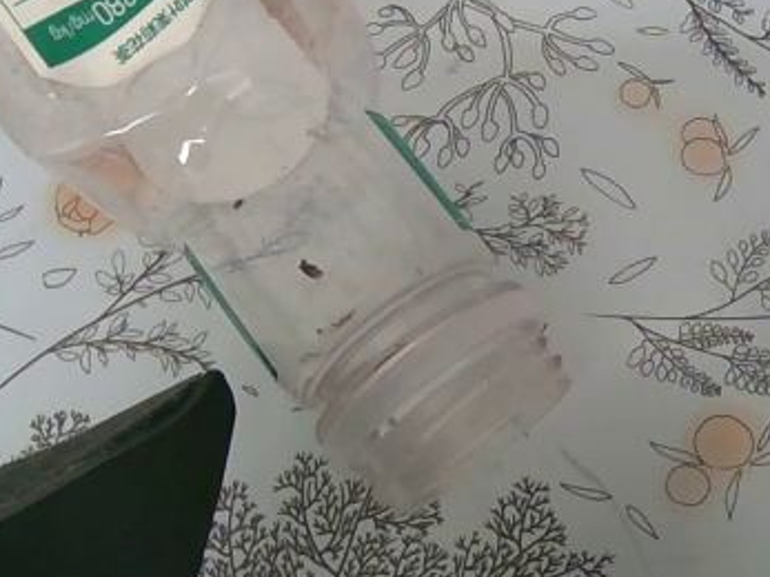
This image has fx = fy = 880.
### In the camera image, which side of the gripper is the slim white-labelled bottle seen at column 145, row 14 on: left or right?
left

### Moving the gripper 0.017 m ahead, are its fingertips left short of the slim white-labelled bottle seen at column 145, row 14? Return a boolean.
true

